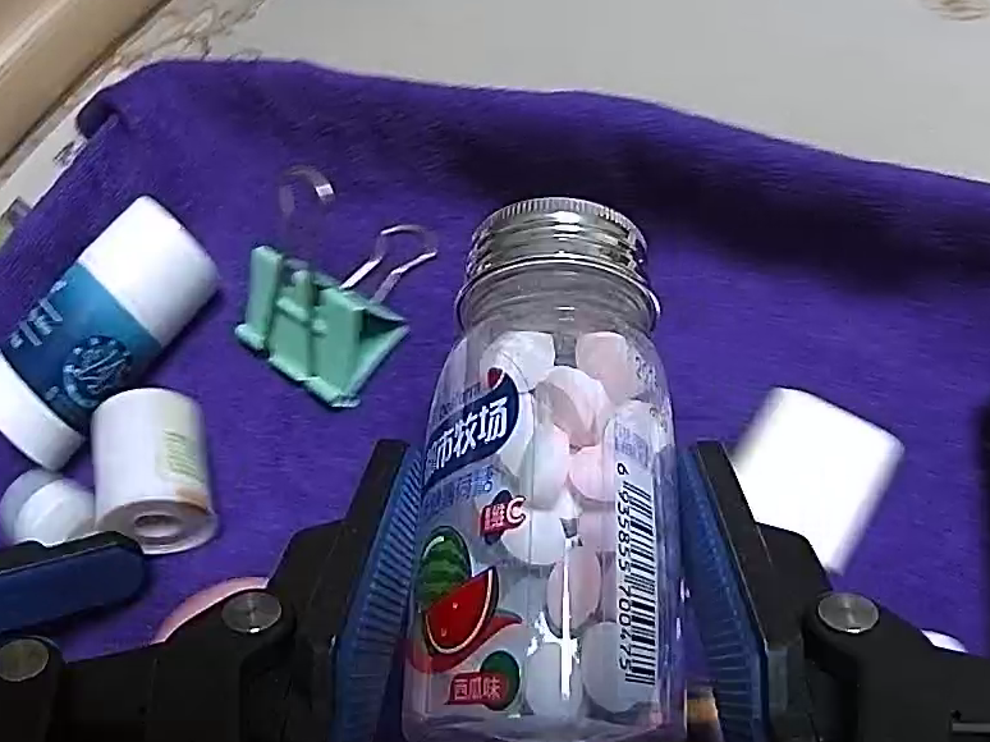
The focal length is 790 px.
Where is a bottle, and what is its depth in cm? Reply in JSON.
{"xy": [544, 582], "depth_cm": 8.4}
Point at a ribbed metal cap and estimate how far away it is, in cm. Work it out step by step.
Pixel: (536, 229)
Edges: (470, 255), (645, 264)
Span in pixels = √((645 − 470)² + (264 − 255)²) = 175 px
Real span ≈ 2.7 cm
Distance = focal length × real span / span in pixels = 790 × 2.7 / 175 = 12.2 cm
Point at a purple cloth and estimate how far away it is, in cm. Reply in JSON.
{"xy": [892, 293], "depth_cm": 17.3}
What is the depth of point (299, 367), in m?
0.190
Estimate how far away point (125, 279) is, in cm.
18.4
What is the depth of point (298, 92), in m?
0.221
